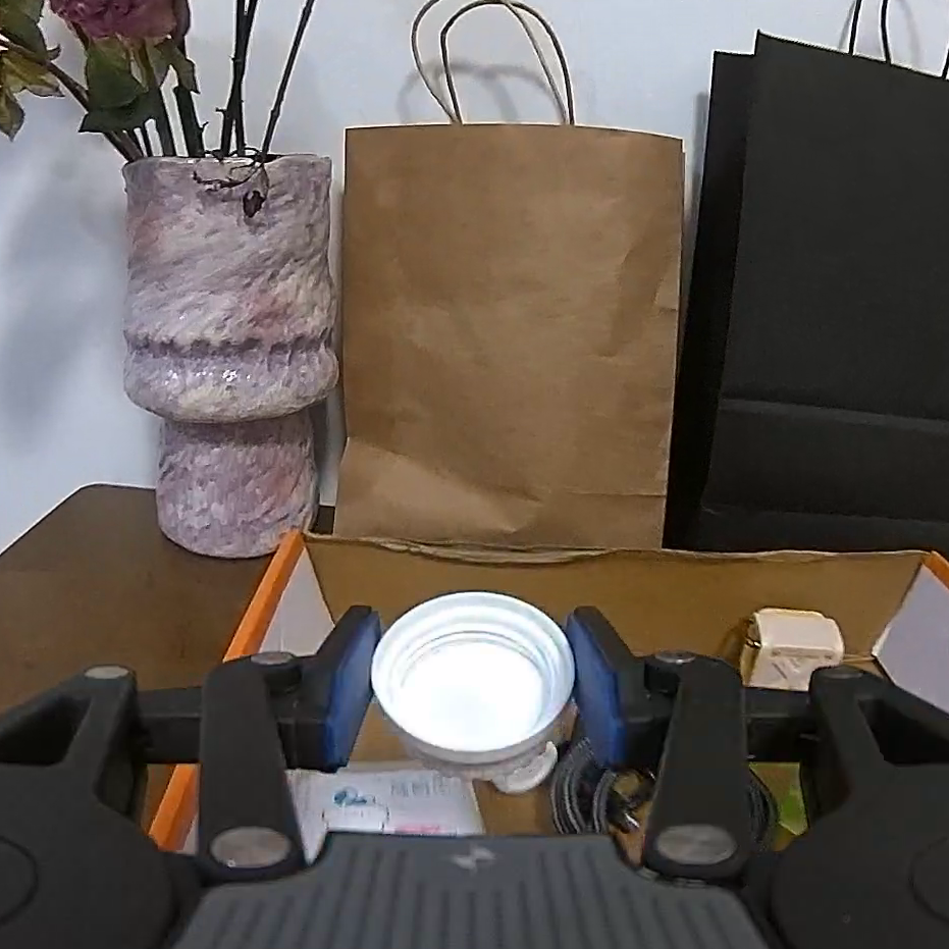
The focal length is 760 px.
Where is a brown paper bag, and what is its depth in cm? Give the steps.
Pixel: (511, 261)
Edges: (343, 260), (678, 274)
Apparent span = sqrt((678 - 343)^2 + (274 - 260)^2) = 335 px
Real span ≈ 20.0 cm
Distance = focal length * real span / apparent span = 760 * 20.0 / 335 = 45.4 cm
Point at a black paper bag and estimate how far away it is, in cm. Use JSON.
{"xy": [890, 307], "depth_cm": 36.7}
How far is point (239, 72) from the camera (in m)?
0.333
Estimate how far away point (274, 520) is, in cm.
44.9
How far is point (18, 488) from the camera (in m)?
0.574
